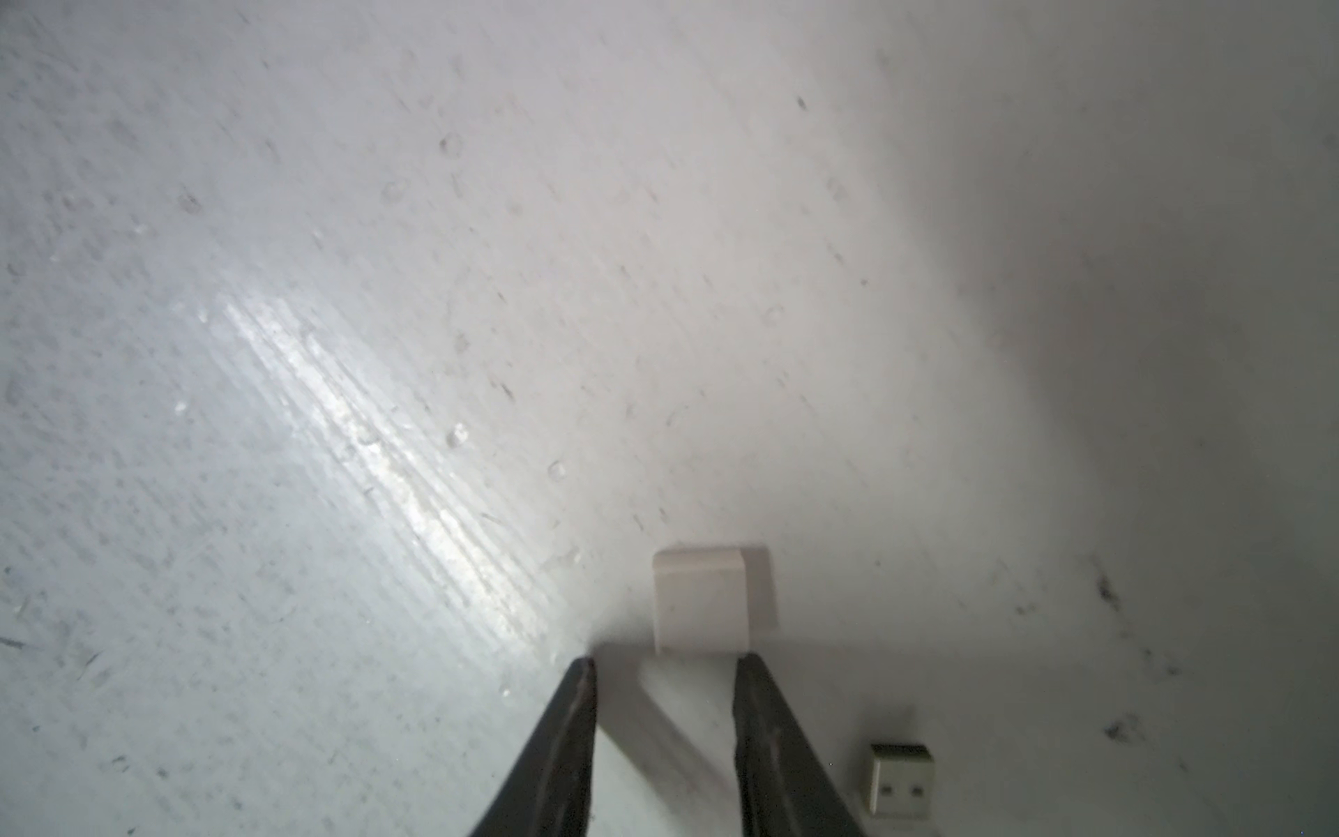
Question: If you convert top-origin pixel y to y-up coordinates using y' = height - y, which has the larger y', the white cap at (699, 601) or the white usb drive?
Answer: the white cap

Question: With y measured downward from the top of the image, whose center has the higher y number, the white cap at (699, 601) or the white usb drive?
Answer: the white usb drive

